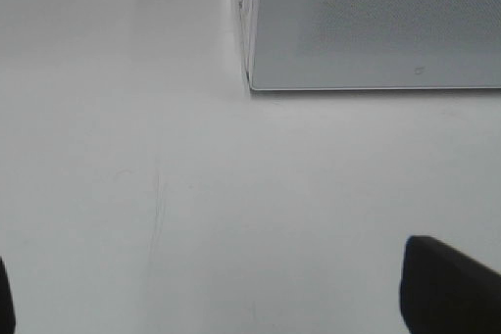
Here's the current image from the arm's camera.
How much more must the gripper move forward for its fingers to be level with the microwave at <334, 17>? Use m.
0.376 m.
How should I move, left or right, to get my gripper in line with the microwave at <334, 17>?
Right.
